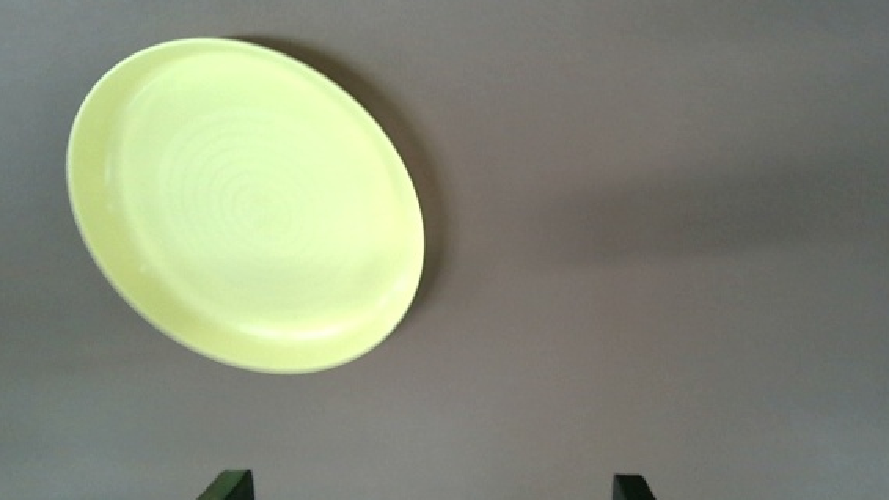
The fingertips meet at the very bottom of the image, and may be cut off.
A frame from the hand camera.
gripper centering move for the yellow plate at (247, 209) (cm; positive means left and down) = [11.2, -7.2]
remaining stroke from the gripper tips to the yellow plate (cm) = 17.0
